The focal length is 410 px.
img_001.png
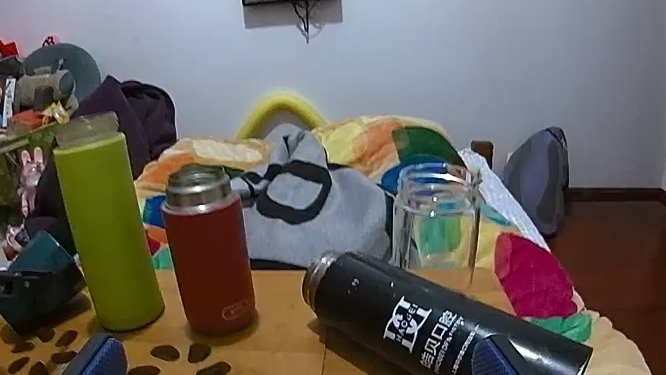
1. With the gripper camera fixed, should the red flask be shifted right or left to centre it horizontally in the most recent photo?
right
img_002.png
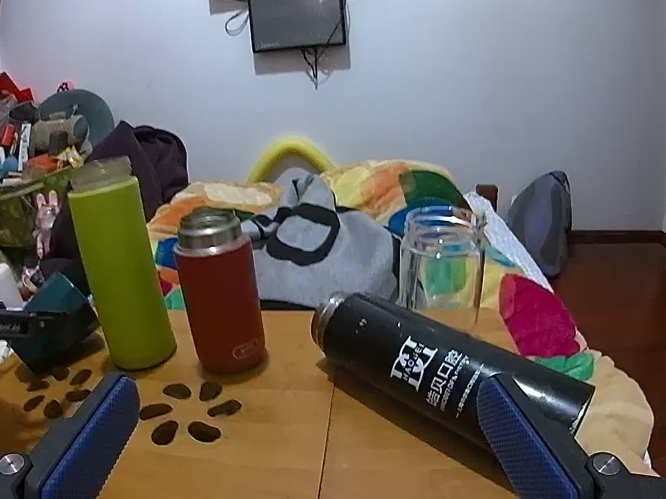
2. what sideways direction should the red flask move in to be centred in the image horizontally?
right
